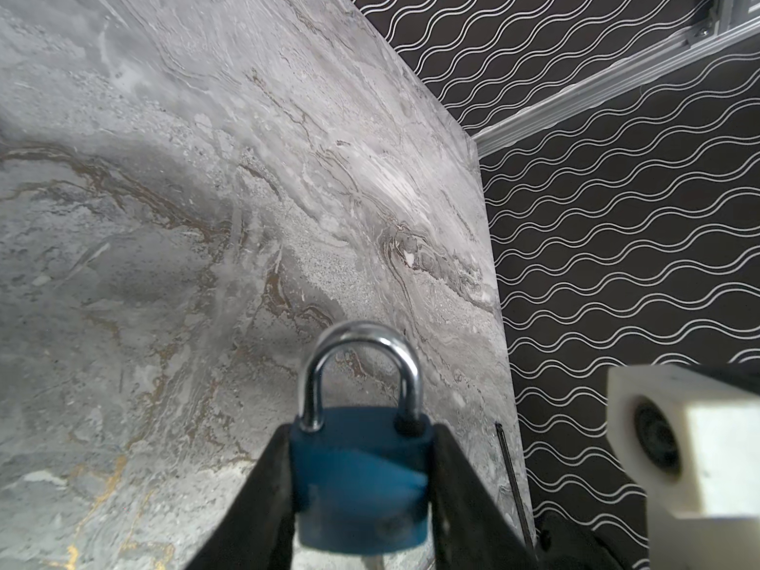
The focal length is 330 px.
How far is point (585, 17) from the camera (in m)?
0.503
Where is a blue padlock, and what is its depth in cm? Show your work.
Pixel: (360, 461)
Edges: (291, 434), (431, 442)
Size in the image = √((431 - 291)² + (442 - 434)²) = 140 px
True size ≈ 3.5 cm
Depth = focal length × true size / size in the image = 330 × 3.5 / 140 = 8.2 cm
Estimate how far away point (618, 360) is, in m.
0.508
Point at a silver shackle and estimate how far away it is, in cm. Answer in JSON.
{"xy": [360, 331], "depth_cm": 7.9}
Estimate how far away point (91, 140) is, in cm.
17.5
